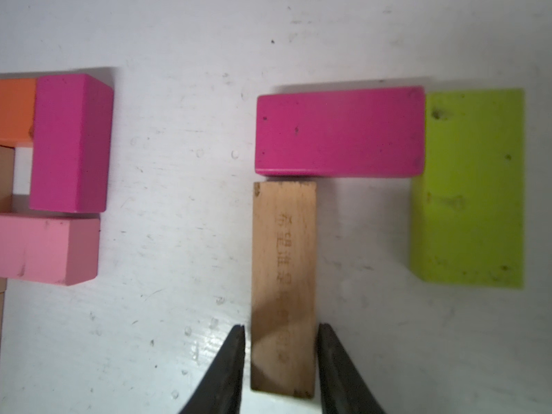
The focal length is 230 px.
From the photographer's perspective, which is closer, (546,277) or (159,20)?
(546,277)

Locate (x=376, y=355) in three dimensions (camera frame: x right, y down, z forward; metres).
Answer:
(0.041, 0.056, 0.094)

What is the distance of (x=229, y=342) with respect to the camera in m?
0.08

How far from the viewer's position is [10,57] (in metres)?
0.14

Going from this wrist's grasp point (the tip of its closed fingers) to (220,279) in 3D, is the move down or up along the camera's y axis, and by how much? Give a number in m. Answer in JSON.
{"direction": "up", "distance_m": 0.018}

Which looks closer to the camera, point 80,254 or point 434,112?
point 434,112

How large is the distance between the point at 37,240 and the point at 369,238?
0.492ft

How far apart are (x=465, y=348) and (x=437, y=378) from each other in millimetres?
15

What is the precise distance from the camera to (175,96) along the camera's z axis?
0.372 feet

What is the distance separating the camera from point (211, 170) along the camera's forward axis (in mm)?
109

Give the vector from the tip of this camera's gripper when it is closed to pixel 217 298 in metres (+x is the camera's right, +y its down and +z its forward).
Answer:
(-0.030, -0.010, 0.013)

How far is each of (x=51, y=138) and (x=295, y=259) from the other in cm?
12.3

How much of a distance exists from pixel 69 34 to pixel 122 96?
0.05 m

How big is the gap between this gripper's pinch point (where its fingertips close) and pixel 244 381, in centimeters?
3.0

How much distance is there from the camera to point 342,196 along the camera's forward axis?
9.7 cm

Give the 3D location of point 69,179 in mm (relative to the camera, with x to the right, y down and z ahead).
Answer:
(-93, -11, 107)

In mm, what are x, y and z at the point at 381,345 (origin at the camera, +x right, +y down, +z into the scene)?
(43, 52, 93)

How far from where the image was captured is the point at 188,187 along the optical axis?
0.11m

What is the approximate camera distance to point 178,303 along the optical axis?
11.2 centimetres

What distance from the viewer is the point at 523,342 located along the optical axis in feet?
0.27

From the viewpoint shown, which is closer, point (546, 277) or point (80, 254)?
point (546, 277)

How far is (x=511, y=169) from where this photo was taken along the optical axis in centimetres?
7.3

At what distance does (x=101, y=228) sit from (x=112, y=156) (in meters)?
0.04

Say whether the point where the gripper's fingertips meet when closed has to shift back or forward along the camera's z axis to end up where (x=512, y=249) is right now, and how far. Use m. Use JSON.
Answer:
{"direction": "back", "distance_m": 0.023}

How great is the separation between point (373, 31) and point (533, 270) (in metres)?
0.11
